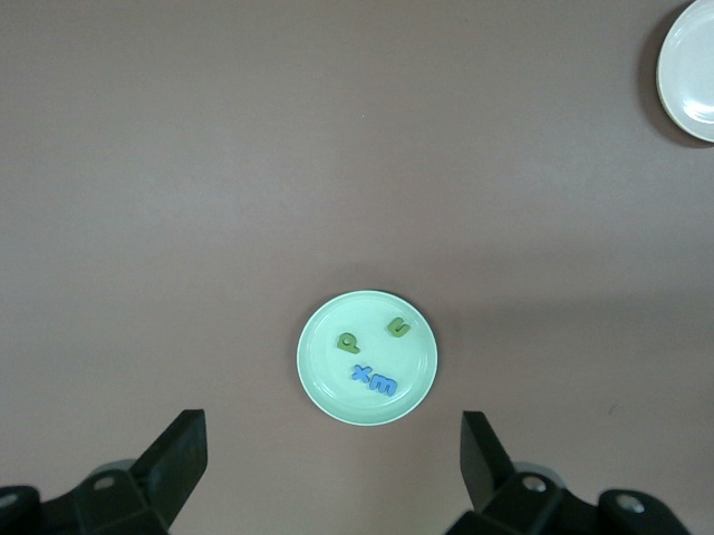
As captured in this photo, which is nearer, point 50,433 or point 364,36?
point 364,36

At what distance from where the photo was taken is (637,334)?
0.636m

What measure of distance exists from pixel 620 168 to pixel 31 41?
0.831m

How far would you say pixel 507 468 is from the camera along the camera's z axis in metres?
0.115

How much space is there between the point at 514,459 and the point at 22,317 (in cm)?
76.9

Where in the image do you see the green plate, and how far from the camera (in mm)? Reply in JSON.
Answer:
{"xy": [325, 385], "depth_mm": 640}

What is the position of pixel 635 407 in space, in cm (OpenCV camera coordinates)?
(41.7, 20.5, 65.0)

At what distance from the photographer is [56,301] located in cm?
63.0

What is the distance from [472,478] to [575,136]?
59.2 centimetres

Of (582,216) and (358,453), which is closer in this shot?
(582,216)

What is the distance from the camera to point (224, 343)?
2.095 feet

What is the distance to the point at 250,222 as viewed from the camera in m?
0.616

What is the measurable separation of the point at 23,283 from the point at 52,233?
0.088 metres

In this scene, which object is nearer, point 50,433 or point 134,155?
point 134,155

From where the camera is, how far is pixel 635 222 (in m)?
0.615

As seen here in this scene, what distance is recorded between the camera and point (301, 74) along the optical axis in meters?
0.590

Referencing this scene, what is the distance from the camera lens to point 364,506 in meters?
0.670

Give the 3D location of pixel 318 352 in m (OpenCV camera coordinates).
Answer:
(-0.062, 0.118, 0.635)
